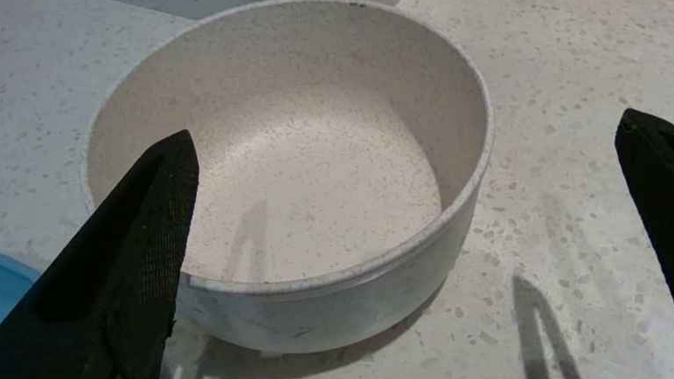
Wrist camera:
I need to know: is the surface at (475, 24) nearer the camera than the surface at (367, 197) is?
Options: No | Yes
-> No
distance from camera to the surface at (266, 52)?
Options: 21 cm | 43 cm | 10 cm | 5 cm
-> 21 cm
Is the surface at (356, 59) nearer than 40 cm to the camera or not?
Options: No | Yes
-> Yes
How much distance lies between the surface at (367, 197) and the surface at (356, 59), point to point?
Options: 5 cm | 3 cm
-> 5 cm
How far off is the surface at (623, 198) from the surface at (475, 24)?
Options: 6 cm | 11 cm
-> 11 cm
Compute the depth of the surface at (586, 159) in camera coordinates.
Options: 7 cm | 12 cm | 21 cm
-> 21 cm
What's the distance to the surface at (422, 101) from the camera position?
Options: 20 cm | 41 cm
-> 20 cm
I need the actual distance from the surface at (586, 159) to the surface at (266, 52), not the on-screen one.
Options: 3 cm | 13 cm | 6 cm | 27 cm
-> 13 cm
